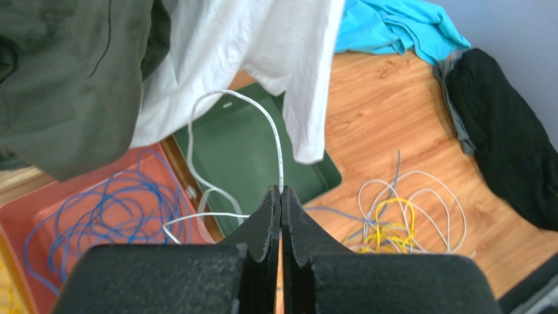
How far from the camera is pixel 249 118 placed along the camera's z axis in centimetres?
47.4

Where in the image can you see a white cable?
(277,148)

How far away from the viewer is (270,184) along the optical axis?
44.5 centimetres

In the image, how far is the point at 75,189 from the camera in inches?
15.20

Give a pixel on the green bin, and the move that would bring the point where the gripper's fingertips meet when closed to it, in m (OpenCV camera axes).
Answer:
[243, 151], offset (-0.062, -0.031, 0.305)

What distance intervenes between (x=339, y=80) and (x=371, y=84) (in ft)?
0.203

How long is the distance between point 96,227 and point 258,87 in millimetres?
306

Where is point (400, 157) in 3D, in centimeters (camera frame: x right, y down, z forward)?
(20.6, -0.4, 49.6)

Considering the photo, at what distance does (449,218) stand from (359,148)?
190 mm

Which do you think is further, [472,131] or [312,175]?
[472,131]

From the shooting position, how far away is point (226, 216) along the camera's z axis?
41.9cm

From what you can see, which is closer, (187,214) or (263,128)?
(187,214)

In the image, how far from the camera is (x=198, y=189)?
1.406ft

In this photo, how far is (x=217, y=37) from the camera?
0.231 metres

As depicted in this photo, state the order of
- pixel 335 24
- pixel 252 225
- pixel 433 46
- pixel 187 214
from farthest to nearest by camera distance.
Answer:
1. pixel 433 46
2. pixel 187 214
3. pixel 335 24
4. pixel 252 225

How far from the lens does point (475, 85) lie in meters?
0.499

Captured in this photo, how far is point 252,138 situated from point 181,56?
224mm

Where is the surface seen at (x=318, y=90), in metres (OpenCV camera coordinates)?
(0.026, -0.052, 0.212)

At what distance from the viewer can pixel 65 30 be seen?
10.58 inches
